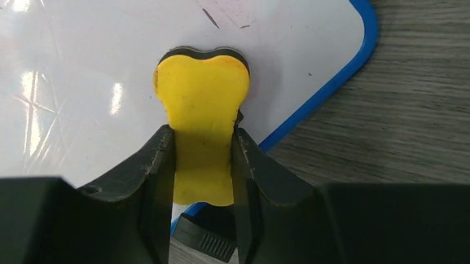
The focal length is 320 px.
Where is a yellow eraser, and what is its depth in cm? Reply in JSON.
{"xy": [202, 107], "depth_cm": 13.1}
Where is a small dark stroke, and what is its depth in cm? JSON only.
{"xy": [209, 16], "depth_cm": 14.5}
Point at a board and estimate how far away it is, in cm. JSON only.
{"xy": [72, 24], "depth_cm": 15.0}
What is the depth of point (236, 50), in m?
0.144
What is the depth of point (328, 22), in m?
0.143
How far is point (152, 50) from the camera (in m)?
0.151
